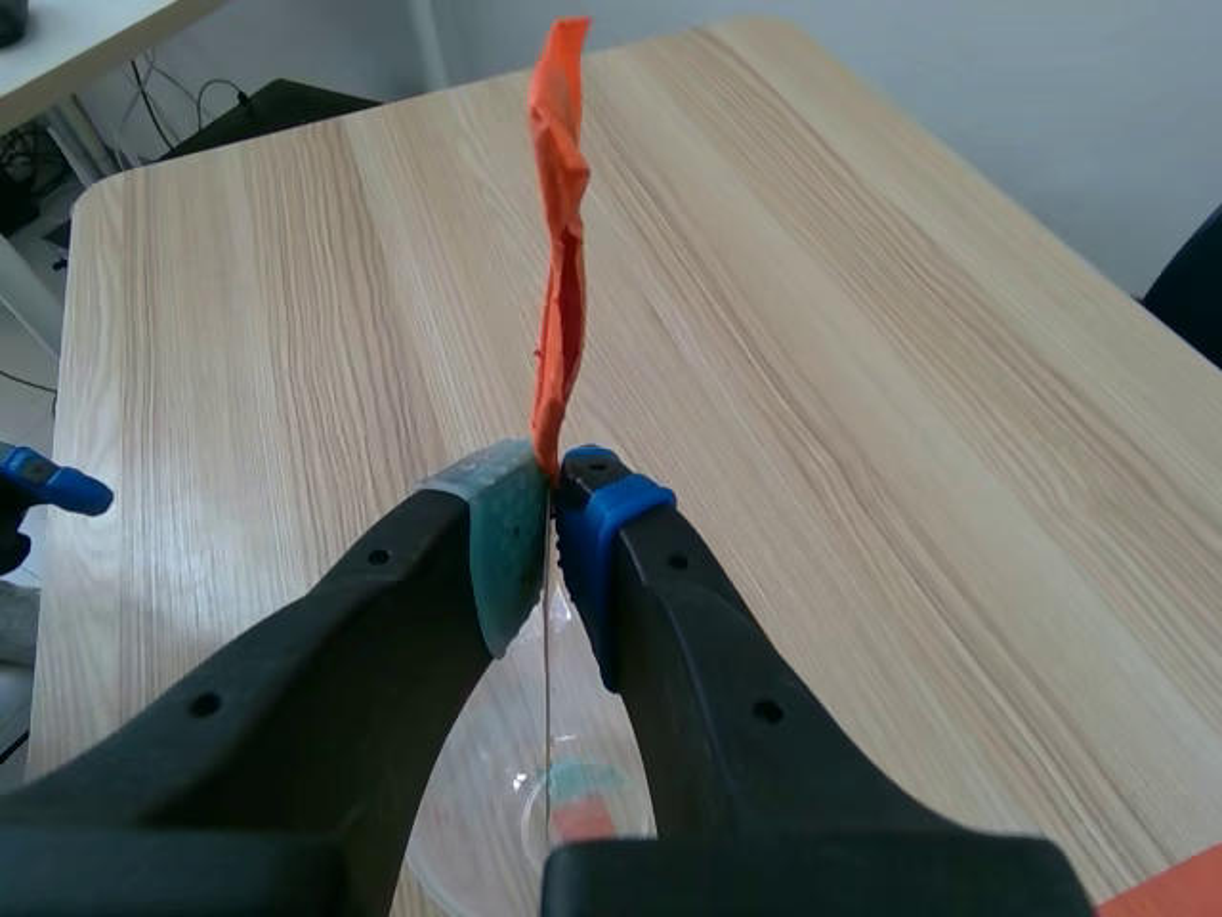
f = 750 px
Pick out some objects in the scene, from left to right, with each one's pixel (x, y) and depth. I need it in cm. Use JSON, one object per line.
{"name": "clear plastic cup", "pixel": [484, 835], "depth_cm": 28.5}
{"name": "orange paper", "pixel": [554, 88], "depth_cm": 9.7}

